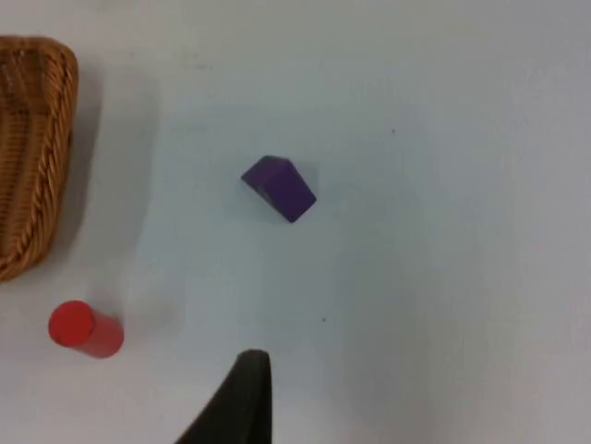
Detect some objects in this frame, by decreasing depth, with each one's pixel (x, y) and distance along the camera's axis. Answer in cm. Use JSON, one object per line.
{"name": "brown wicker basket", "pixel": [39, 76], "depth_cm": 45.0}
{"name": "purple block", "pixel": [276, 179], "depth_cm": 41.4}
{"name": "red cylinder", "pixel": [75, 325], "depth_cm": 35.2}

